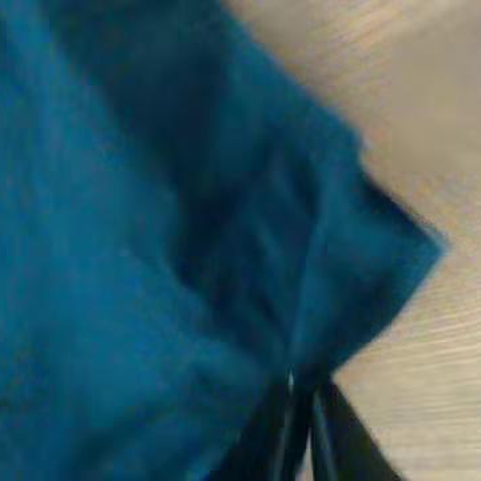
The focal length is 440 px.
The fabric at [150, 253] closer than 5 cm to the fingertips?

No.

